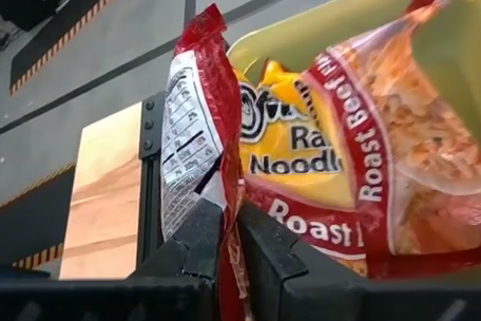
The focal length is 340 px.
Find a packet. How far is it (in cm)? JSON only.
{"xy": [436, 210], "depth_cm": 12.4}
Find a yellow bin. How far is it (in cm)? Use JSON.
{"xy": [468, 43], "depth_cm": 15.3}
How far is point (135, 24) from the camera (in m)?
2.024
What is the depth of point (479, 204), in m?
0.117
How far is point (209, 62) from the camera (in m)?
0.109
